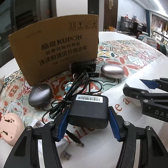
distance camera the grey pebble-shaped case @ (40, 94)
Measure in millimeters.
144 mm.
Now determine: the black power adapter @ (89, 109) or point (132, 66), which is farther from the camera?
Point (132, 66).
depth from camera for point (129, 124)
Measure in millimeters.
65 mm.
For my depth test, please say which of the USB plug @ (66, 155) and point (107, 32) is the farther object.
Point (107, 32).
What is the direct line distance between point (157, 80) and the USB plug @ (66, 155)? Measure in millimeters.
219 mm.
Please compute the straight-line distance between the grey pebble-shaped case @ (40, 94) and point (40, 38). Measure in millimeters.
116 mm.
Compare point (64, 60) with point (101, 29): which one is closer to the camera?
Point (64, 60).
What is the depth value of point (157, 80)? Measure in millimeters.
116 mm.
